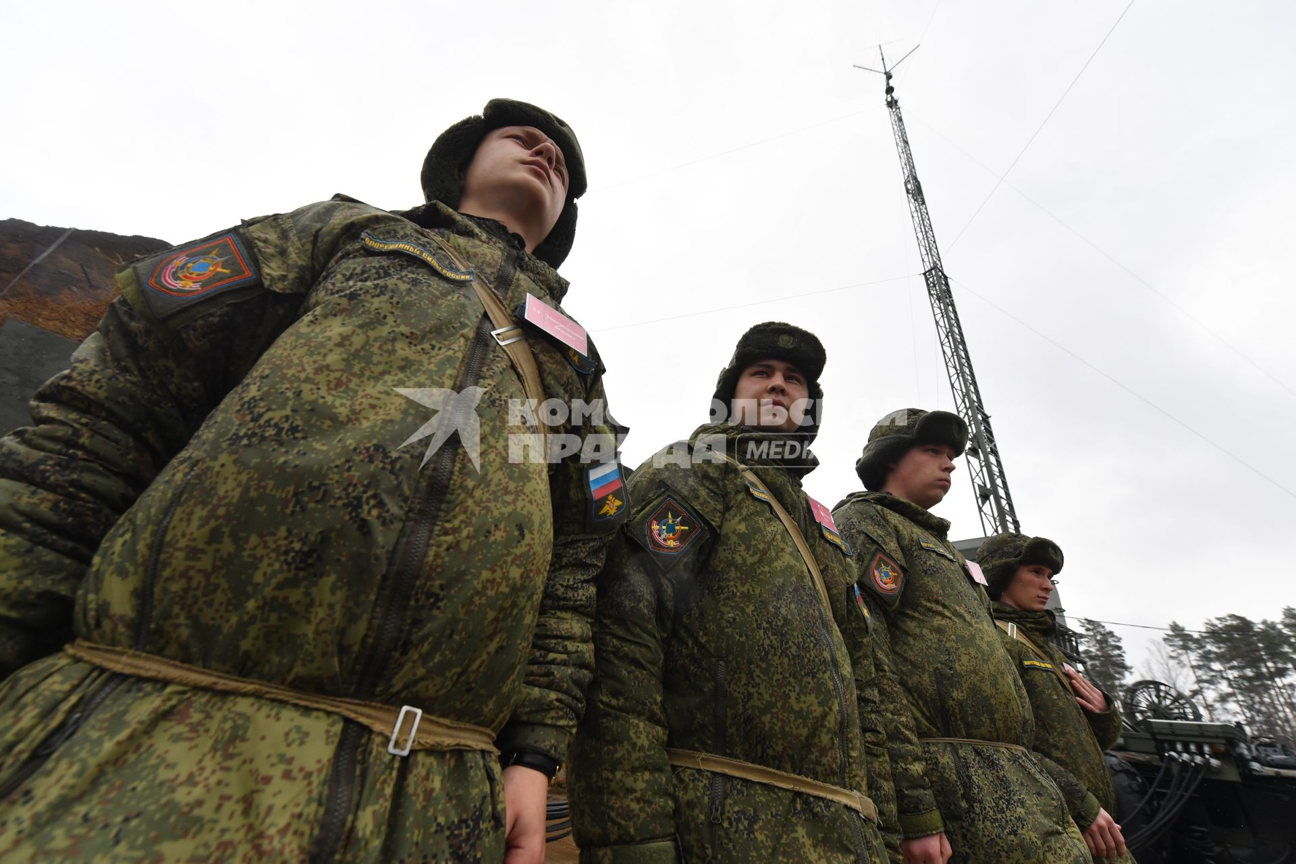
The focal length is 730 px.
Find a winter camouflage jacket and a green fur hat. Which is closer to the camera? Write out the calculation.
Winter camouflage jacket: pixel (1062, 714), depth ≈ 227.4 cm
Green fur hat: pixel (467, 145), depth ≈ 126.6 cm
Compare the depths: 126.6 < 227.4
Closer: green fur hat
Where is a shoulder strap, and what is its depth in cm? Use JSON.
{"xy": [504, 331], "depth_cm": 91.5}
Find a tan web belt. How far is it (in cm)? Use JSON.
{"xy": [347, 709], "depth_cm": 63.3}
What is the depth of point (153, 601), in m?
0.616
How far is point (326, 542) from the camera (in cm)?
65.6
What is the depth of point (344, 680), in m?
0.639
